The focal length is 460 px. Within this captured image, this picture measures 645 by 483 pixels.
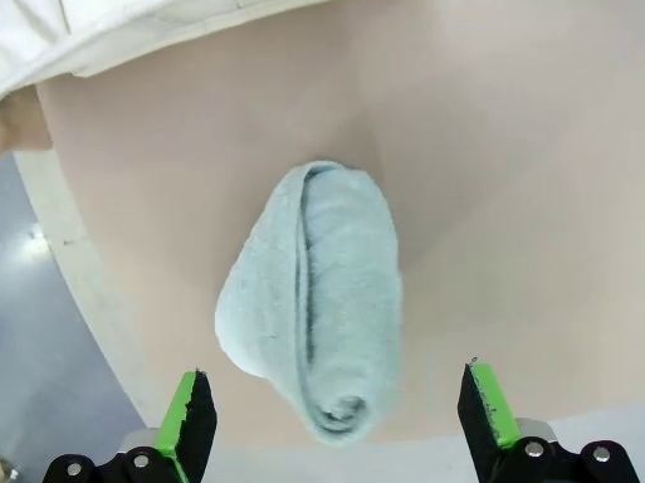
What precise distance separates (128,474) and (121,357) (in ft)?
5.916

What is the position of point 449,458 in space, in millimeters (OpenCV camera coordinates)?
(500, 850, 1605)

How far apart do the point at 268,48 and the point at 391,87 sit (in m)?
0.083

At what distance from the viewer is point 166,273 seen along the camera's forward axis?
14.43 inches

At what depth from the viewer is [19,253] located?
5.137 feet

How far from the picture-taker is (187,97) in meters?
0.299

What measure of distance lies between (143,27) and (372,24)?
5.50 inches

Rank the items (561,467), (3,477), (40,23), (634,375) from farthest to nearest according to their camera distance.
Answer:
1. (3,477)
2. (634,375)
3. (40,23)
4. (561,467)

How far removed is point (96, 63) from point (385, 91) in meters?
0.204

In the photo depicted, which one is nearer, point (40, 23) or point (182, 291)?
point (40, 23)

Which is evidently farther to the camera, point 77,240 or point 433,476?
point 433,476

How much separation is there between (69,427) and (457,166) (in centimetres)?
245.7

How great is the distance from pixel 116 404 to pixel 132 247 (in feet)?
5.913

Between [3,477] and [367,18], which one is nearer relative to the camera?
[367,18]

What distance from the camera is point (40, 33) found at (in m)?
0.249

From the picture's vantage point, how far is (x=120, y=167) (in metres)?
0.331

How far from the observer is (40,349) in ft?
5.840

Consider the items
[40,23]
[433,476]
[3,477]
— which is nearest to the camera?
[40,23]

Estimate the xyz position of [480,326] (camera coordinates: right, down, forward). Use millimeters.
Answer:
(124, 66, 338)

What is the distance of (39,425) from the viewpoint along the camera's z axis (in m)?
2.094

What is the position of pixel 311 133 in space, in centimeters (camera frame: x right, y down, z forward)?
(-0.8, -7.2, 29.7)

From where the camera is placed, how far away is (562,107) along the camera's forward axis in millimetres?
260

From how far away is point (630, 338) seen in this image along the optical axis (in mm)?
321
